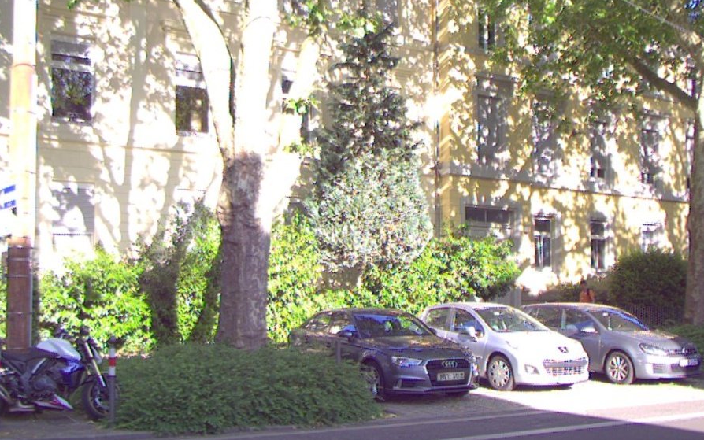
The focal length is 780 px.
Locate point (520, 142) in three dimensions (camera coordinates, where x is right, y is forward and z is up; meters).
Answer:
(6.03, 28.70, 2.70)

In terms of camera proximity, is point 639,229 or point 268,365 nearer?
point 268,365

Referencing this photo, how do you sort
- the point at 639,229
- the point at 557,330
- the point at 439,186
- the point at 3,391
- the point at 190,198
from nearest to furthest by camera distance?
the point at 3,391 → the point at 557,330 → the point at 190,198 → the point at 439,186 → the point at 639,229

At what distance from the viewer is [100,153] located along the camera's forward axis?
2091 cm

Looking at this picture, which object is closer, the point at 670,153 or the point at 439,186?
the point at 439,186

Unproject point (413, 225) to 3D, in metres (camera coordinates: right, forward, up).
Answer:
(1.63, 21.05, -0.16)

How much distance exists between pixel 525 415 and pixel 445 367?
6.72ft

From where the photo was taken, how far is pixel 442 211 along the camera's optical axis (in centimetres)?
2665

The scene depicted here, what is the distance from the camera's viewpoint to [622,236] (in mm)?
32632

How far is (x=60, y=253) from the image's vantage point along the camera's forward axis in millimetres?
16497

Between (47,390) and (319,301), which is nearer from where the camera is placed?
(47,390)

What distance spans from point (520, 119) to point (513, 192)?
8.75 feet

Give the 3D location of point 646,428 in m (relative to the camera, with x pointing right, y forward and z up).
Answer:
(3.31, 8.77, -2.26)

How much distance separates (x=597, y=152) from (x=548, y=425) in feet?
81.8

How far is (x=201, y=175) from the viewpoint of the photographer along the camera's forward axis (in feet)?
73.7

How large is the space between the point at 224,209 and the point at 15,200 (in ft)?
9.14

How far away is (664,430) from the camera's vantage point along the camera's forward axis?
8.70 meters

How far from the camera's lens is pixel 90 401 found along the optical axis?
30.4ft

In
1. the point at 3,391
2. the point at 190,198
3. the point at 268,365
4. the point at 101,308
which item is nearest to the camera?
the point at 3,391

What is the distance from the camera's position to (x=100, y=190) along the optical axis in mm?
20830

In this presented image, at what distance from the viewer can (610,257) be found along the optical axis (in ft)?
106

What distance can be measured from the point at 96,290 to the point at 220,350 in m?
6.95

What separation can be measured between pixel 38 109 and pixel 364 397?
538 inches
